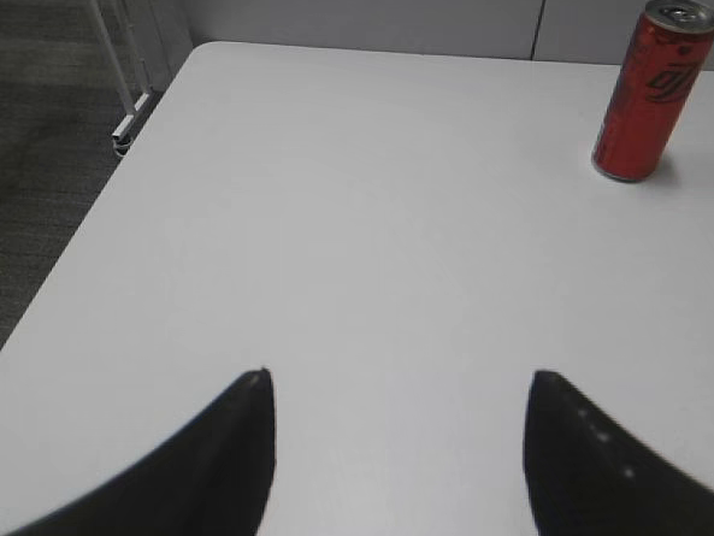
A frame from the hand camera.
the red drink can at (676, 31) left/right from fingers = 202mm to the right
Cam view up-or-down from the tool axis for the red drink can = up
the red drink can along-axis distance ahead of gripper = 358mm
